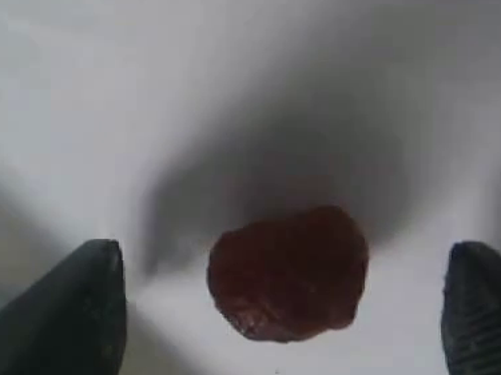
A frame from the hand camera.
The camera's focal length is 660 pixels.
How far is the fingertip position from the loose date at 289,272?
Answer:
About 0.4 inches straight-line.
